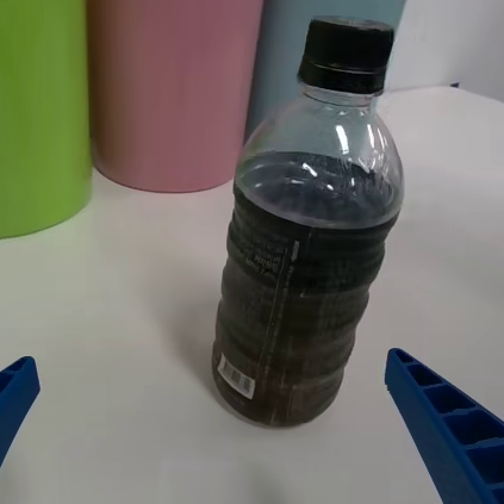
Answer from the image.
<question>Considering only width, is the bottle narrow enough to pass between fingers opened to 3 cm? Write 1 for yes and 0 for no.</question>
<answer>0</answer>
<question>To place the pink bin at (175,16) at the bottle, would a person move it down or up in the picture?</question>
<answer>down</answer>
<question>which direction in depth does the pink bin at (175,16) travel to get to the bottle: farther from the camera or closer to it?</question>
<answer>closer</answer>
<question>Seen from the camera, does the lime green cup have to move closer or farther to get over to the bottle?</question>
<answer>closer</answer>
<question>Compared to the pink bin at (175,16), is the lime green cup down or up on screen?</question>
<answer>down</answer>
<question>one word, left or right: which side of the bottle is the lime green cup on in the picture?</question>
<answer>left</answer>
<question>Moving the lime green cup horizontally to reach the pink bin at (175,16): right or left?</question>
<answer>right</answer>
